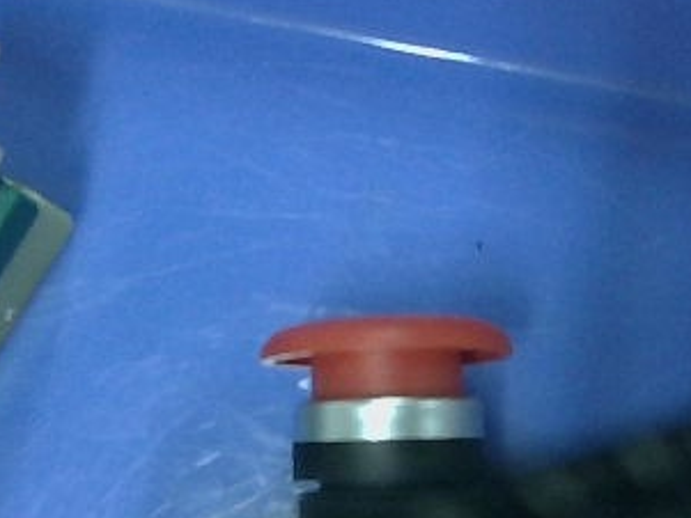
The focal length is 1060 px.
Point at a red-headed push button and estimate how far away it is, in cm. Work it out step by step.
Position in the image: (393, 354)
Opposite edges: (265, 360), (508, 354)
Span in pixels = √((508 - 265)² + (360 - 354)²) = 243 px
Physical span ≈ 3.7 cm
Distance from the camera = focal length · physical span / span in pixels = 1060 · 3.7 / 243 = 16.1 cm
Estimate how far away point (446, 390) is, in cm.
15.7
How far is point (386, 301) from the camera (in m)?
0.184
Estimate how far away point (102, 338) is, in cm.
18.7
